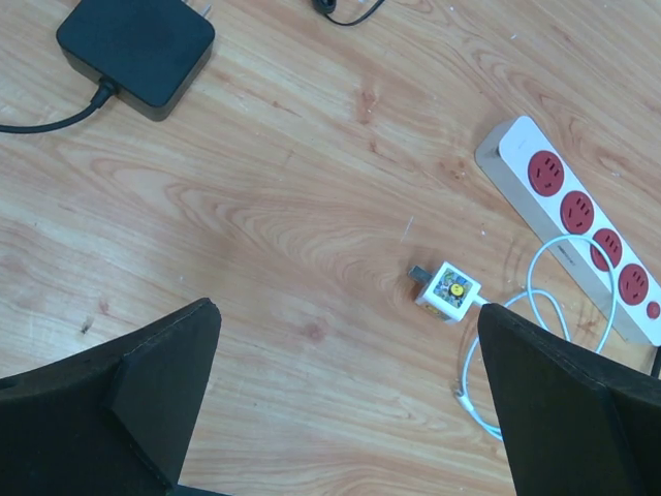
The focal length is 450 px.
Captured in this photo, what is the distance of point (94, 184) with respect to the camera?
26.8 cm

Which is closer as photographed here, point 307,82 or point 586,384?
point 586,384

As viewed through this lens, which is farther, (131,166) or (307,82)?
(307,82)

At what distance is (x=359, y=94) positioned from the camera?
12.89 inches

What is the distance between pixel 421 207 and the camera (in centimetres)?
34.1

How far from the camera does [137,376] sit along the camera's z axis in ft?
0.31

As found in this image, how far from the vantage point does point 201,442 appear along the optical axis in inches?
11.13

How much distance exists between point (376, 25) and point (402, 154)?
0.323 feet

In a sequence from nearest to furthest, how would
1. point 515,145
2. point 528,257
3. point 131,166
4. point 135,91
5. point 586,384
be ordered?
point 586,384 → point 135,91 → point 131,166 → point 515,145 → point 528,257

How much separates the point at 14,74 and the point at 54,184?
0.209 feet

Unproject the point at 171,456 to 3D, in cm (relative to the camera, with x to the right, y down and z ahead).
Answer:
(-4.0, 5.3, 11.4)

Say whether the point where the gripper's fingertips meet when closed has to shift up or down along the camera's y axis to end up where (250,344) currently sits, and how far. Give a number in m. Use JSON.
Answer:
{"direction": "down", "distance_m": 0.043}

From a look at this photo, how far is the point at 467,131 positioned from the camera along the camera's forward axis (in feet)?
1.17

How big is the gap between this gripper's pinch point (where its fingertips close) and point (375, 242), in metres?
0.18

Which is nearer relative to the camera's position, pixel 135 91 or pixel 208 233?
pixel 135 91

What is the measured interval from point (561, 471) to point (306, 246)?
23.6 centimetres

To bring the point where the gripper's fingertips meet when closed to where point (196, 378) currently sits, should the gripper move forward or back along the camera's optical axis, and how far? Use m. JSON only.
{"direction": "back", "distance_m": 0.019}

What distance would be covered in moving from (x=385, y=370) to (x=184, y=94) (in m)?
0.23

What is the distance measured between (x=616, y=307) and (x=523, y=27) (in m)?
0.26

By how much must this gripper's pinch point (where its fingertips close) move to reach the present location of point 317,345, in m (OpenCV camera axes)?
(-0.015, 0.048, 0.161)

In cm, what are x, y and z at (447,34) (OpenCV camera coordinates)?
(9.5, -17.2, 35.4)

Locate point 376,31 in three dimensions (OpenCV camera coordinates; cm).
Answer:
(3.5, -16.2, 33.3)

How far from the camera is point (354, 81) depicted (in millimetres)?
326

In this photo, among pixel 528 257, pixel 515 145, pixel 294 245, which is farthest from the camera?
pixel 528 257

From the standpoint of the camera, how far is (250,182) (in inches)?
11.75

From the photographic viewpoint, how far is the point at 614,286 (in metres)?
0.37

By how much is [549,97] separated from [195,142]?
307mm
